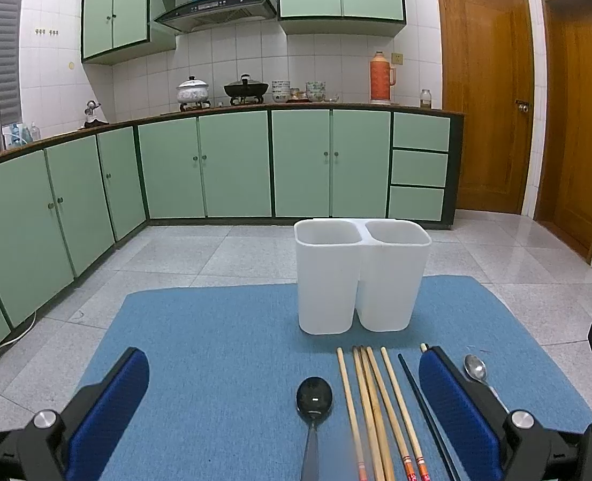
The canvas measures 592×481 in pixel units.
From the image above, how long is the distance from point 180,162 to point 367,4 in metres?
1.589

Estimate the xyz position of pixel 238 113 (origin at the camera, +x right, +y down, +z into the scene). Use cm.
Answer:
(-34.0, -77.7, 188.3)

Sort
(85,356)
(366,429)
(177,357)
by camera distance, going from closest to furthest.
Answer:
(366,429) → (177,357) → (85,356)

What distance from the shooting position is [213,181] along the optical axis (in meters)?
2.074

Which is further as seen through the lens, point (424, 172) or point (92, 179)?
point (424, 172)

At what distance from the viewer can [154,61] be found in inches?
87.61

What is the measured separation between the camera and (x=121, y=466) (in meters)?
0.199

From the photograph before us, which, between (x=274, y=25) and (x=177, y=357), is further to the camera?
(x=274, y=25)

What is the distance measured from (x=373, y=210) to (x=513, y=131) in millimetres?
1512

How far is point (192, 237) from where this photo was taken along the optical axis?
6.528 feet

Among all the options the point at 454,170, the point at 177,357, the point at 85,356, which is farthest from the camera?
the point at 454,170

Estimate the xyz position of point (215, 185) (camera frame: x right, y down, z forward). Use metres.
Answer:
(-0.518, -0.360, 2.083)

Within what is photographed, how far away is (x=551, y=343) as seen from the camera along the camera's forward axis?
971 millimetres

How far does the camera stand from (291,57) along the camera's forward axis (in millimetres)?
2171

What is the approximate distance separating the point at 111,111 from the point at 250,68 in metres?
1.245

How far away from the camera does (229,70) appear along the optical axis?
2.238m

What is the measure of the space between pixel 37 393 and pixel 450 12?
3.285 meters

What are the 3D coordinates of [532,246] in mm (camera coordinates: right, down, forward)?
(1608, 13, 1816)

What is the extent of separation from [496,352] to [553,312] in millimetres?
1270

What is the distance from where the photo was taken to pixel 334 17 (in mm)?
1679

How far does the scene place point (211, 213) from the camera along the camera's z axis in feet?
7.107

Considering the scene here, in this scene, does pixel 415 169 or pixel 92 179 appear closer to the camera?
pixel 92 179

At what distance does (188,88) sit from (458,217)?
2186mm
